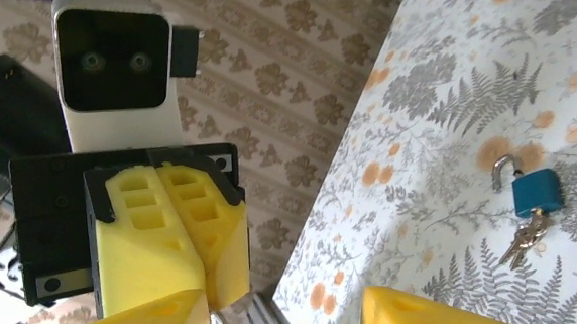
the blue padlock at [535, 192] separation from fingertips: 32.7 cm
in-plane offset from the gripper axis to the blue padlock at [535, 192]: right: 22.1 cm and down: 9.9 cm
